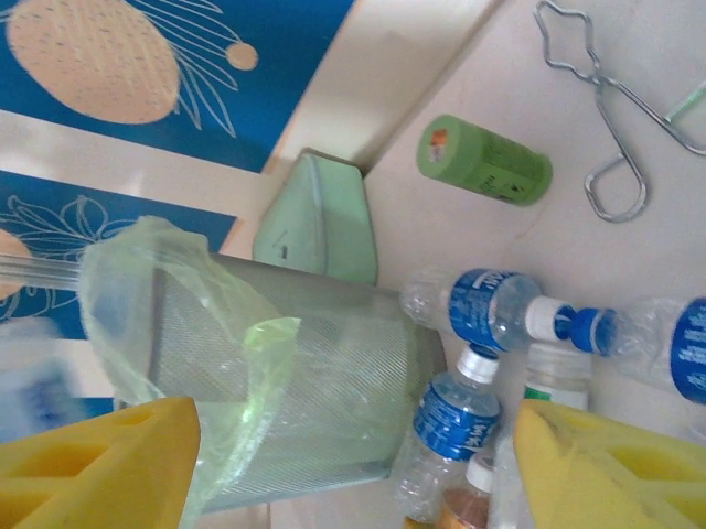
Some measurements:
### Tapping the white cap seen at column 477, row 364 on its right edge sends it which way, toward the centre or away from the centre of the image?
toward the centre

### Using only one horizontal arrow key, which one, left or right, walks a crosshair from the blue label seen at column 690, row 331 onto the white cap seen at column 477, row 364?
left

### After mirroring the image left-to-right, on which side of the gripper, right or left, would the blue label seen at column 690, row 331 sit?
left

